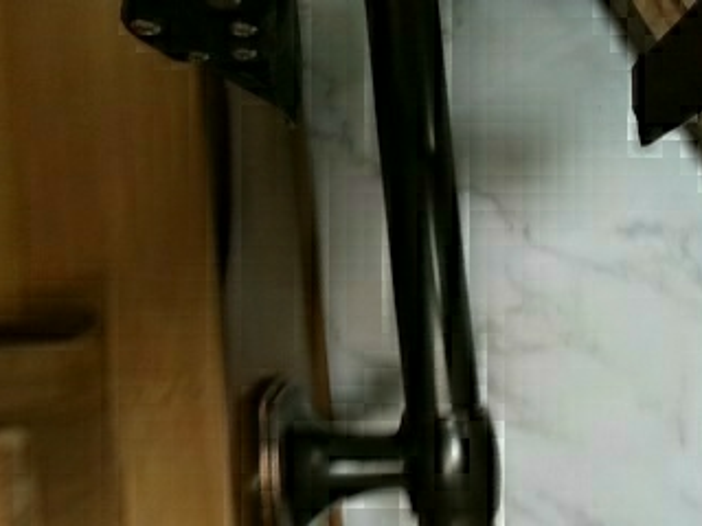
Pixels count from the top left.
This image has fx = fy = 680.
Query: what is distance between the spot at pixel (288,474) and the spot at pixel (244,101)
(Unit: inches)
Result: 4.1
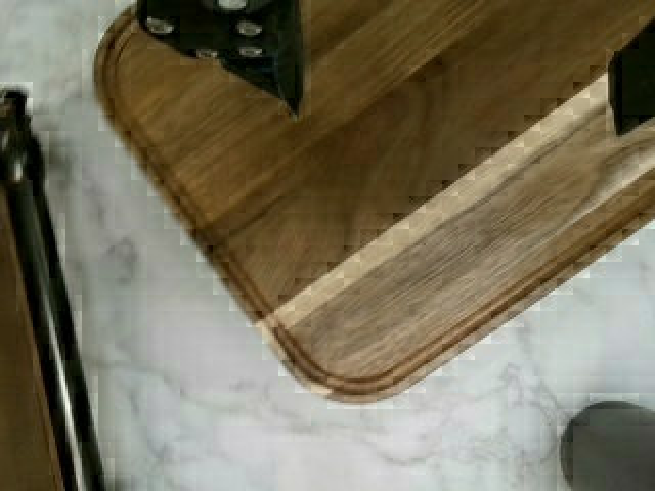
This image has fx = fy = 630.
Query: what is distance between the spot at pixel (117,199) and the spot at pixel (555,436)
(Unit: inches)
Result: 12.9
